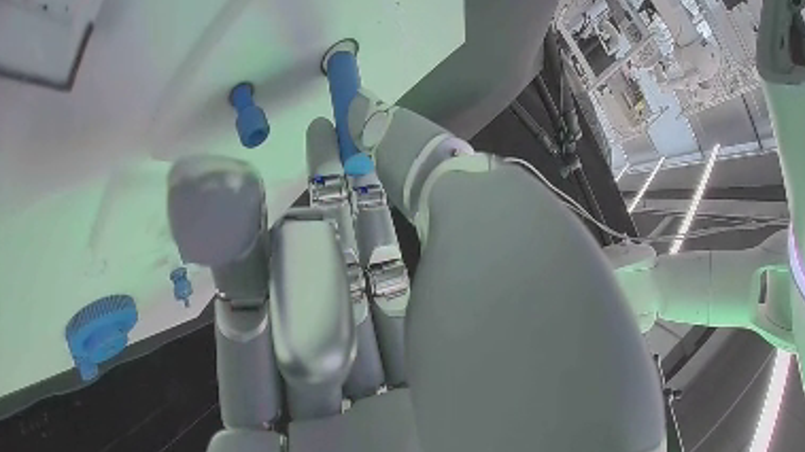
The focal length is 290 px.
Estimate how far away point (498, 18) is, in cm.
23.4
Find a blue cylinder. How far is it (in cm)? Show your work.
Pixel: (253, 130)
Endpoints: (241, 83), (257, 144)
Size in the image = √((257 − 241)² + (144 − 83)²) = 63 px
Actual size ≈ 2.3 cm
Distance = focal length × actual size / size in the image = 290 × 2.3 / 63 = 10.6 cm
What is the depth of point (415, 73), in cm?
21.8
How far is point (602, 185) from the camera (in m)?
1.341
